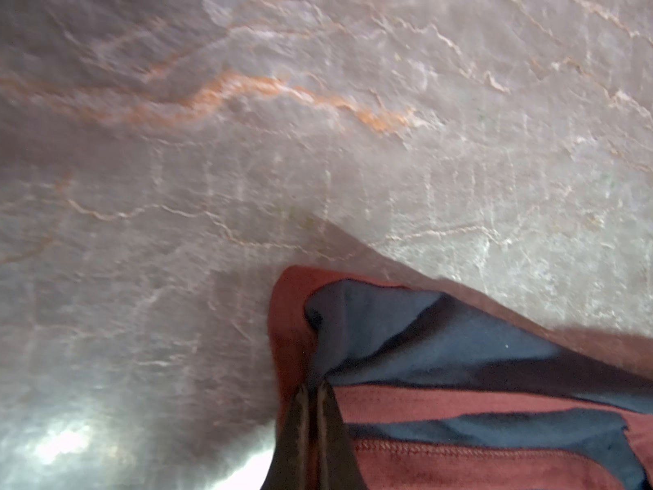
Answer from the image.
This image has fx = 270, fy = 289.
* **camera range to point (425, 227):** 11.9 cm
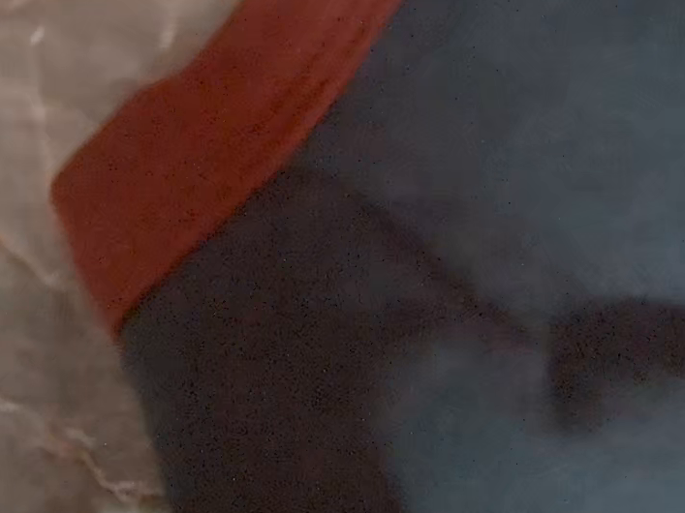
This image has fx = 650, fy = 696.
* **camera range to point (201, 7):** 8.3 cm
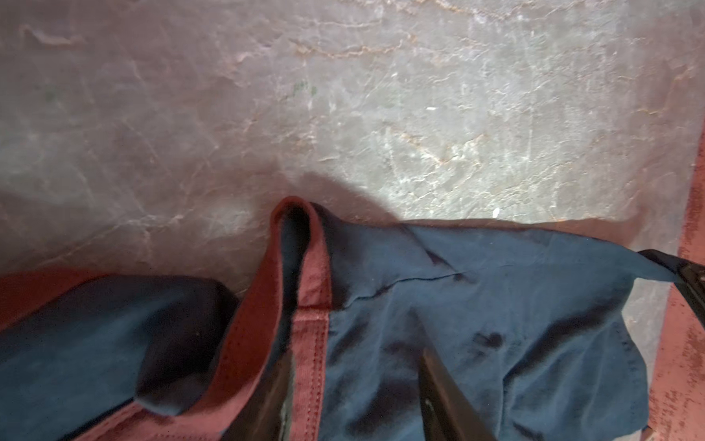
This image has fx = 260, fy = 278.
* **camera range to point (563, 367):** 28.4 cm
